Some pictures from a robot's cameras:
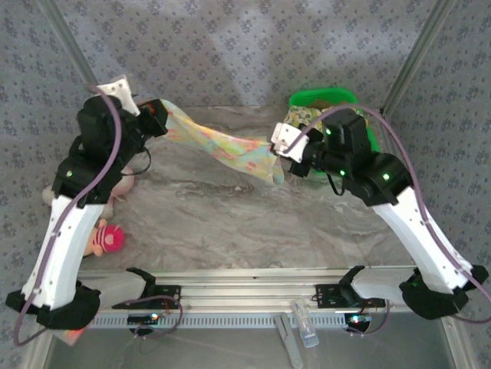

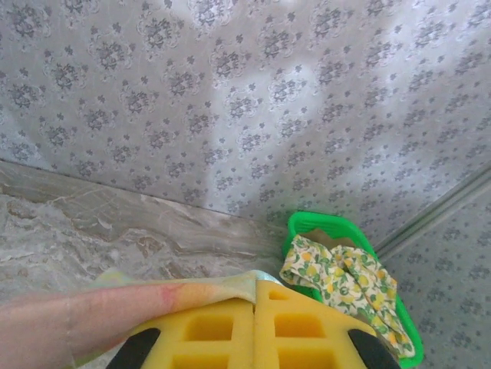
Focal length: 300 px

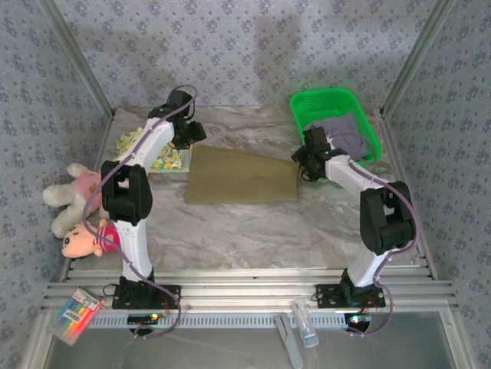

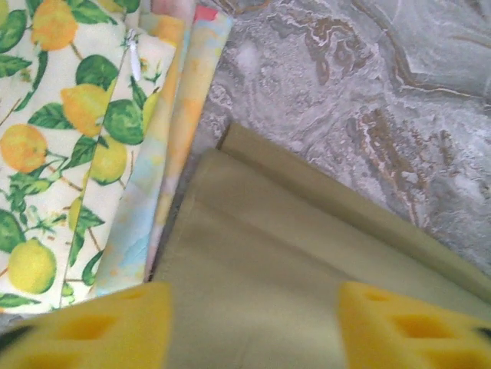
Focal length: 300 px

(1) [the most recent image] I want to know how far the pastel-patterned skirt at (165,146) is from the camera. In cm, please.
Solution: 17.7 centimeters
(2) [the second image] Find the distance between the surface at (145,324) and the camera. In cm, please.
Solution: 6.6 centimeters
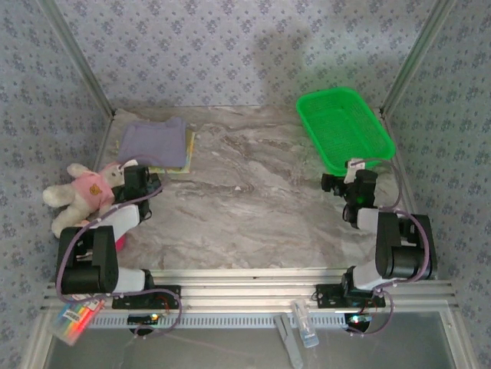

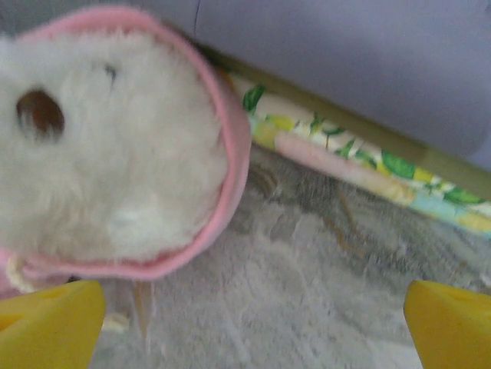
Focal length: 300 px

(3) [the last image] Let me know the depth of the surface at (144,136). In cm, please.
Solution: 9.8 centimeters
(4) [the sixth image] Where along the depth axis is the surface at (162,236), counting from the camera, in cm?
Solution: 11.1 centimeters
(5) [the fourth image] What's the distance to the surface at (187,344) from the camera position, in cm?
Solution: 19.7 centimeters
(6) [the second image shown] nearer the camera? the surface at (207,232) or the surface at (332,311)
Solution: The surface at (332,311)
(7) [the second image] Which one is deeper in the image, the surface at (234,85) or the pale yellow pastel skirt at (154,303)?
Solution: The surface at (234,85)
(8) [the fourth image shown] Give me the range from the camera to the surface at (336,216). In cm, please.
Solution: 22.6 centimeters
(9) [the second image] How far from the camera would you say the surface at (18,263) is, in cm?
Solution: 48.1 centimeters
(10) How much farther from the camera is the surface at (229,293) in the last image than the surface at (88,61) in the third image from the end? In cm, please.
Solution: 2.9 centimeters
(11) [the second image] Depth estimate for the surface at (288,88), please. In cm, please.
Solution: 55.2 centimeters
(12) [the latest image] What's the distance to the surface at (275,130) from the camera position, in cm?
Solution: 16.6 centimeters
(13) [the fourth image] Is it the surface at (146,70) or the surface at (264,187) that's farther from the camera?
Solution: The surface at (264,187)
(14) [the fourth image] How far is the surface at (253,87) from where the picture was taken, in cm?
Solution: 20.7 centimeters
